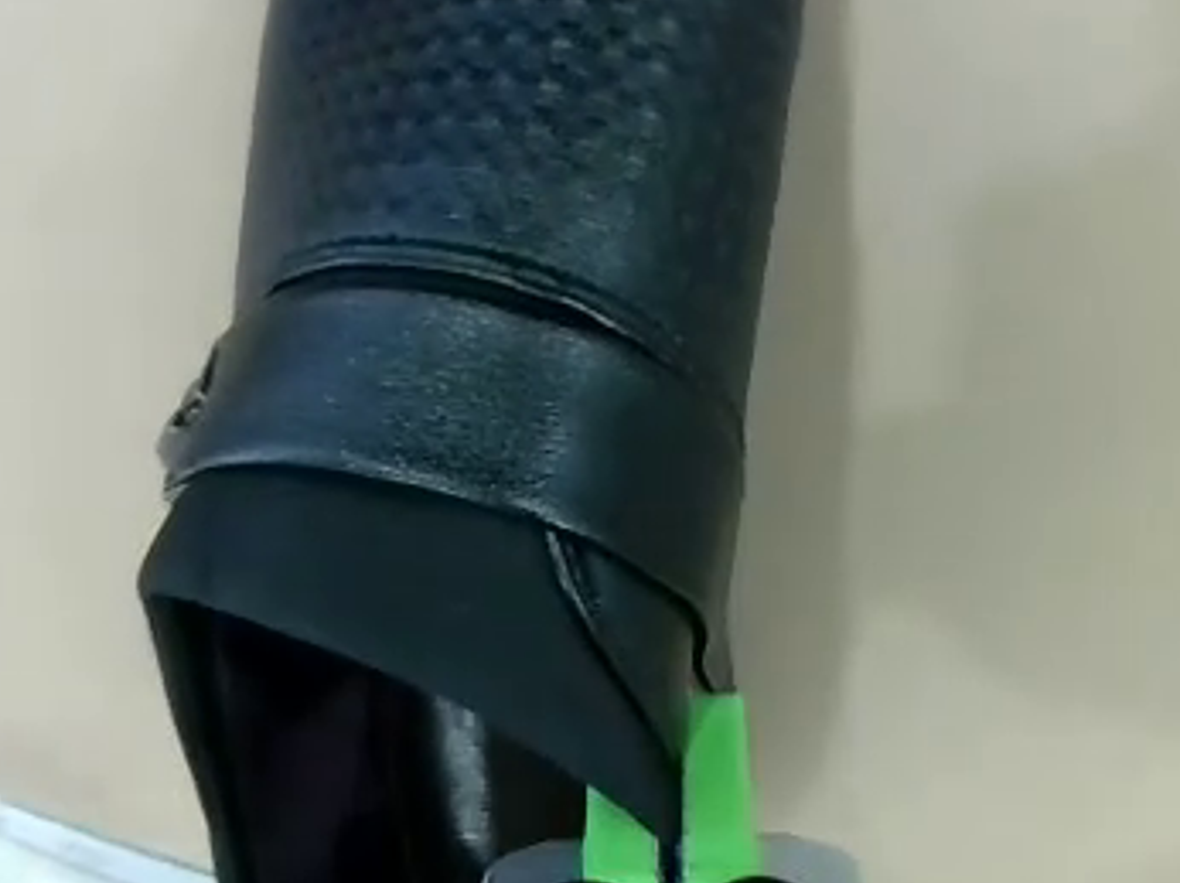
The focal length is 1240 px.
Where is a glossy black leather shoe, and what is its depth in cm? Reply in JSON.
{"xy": [438, 571], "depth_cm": 11.7}
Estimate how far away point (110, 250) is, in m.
0.249
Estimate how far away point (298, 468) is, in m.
0.122
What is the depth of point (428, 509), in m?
0.119
